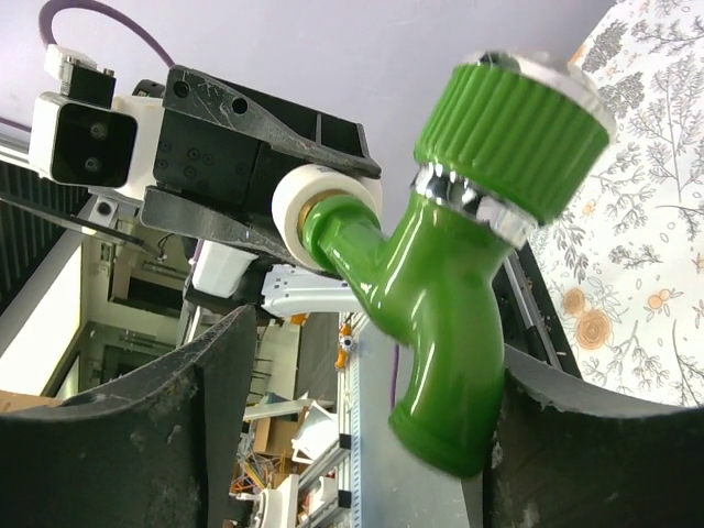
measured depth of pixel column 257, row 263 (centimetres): 59.4
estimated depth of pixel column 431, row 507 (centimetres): 56.1
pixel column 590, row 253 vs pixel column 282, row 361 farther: pixel column 282, row 361
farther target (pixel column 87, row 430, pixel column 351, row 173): pixel column 351, row 173
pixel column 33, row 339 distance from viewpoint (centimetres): 410.6
